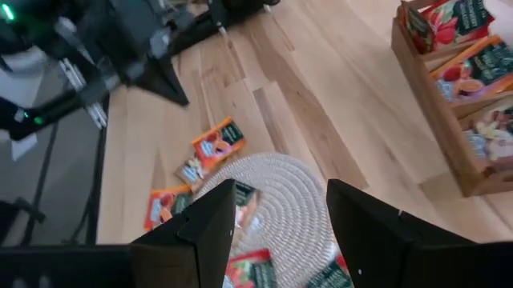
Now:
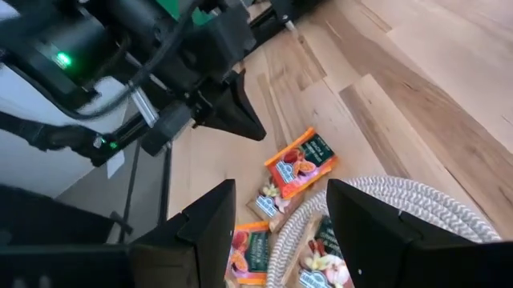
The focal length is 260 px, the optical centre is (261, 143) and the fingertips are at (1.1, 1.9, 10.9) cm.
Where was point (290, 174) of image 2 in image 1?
[210, 150]
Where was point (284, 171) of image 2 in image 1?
[206, 148]
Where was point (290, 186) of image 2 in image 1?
[210, 159]
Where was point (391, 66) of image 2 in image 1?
[290, 78]
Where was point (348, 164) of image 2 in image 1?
[252, 144]
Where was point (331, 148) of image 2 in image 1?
[242, 132]
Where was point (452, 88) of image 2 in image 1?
[321, 97]
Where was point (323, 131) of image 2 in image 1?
[238, 119]
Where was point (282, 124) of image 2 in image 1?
[208, 112]
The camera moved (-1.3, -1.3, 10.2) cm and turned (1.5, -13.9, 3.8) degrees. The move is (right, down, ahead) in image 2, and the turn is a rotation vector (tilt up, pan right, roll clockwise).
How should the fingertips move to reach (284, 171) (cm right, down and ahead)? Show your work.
In image 1: (206, 148)
Lens distortion: small
Without the rotation = (206, 148) rotated by (-1.5, 13.9, -3.8) degrees = (270, 156)
Disparity in y = 156 - 171 = -15 px
Pixels from centre = 156 - 143 = 13 px
Depth = (focal length * move down - pixels from centre * move ahead) / disparity = (260 * (-1.3) - 13 * 10.2) / (-15) = (-338 - 132.6) / (-15) = -470.6 / (-15) = 31.4 cm
Right of the camera = (x - centre x) * depth / focal length = (284 - 261) * 31.4 / 260 = 2.8 cm
Down from the camera = (y - centre y) * depth / focal length = (171 - 143) * 31.4 / 260 = 3.4 cm
From the fingertips = (right, down, depth) - fingertips = (2.8, 3.4, 31.4) - (1.1, 1.9, 10.9) = (1.7, 1.5, 20.5) cm
Between the fingers? no
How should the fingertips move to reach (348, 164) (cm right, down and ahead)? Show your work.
In image 1: (252, 144)
Lens distortion: small
Without the rotation = (252, 144) rotated by (-1.5, 13.9, -3.8) degrees = (316, 149)
Disparity in x = 316 - 348 = -32 px
Pixels from centre = 316 - 261 = 55 px
Depth = (focal length * move right - pixels from centre * move ahead) / disparity = (260 * (-1.3) - 55 * 10.2) / (-32) = (-338 - 561) / (-32) = -899 / (-32) = 28.1 cm
Right of the camera = (x - centre x) * depth / focal length = (348 - 261) * 28.1 / 260 = 9.4 cm
Down from the camera = (y - centre y) * depth / focal length = (164 - 143) * 28.1 / 260 = 2.3 cm
From the fingertips = (right, down, depth) - fingertips = (9.4, 2.3, 28.1) - (1.1, 1.9, 10.9) = (8.3, 0.4, 17.2) cm
Between the fingers? no
